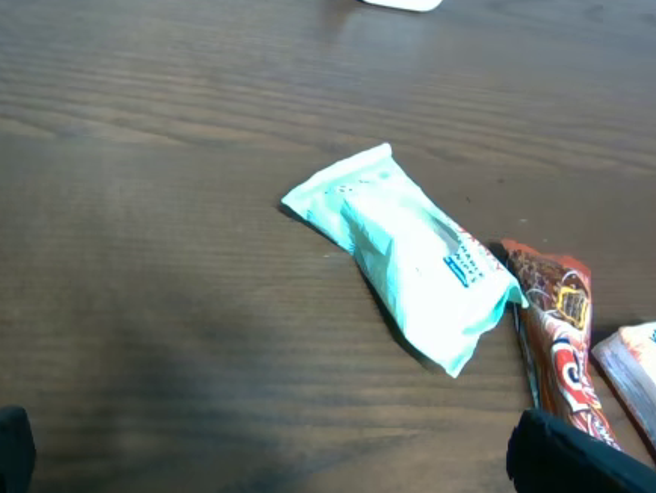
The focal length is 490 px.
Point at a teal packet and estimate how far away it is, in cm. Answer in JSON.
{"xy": [448, 286], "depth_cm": 22.9}
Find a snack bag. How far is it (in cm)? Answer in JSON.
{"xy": [555, 275], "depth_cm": 25.4}
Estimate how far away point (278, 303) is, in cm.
24.2
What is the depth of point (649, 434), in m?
0.229
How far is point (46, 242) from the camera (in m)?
0.235
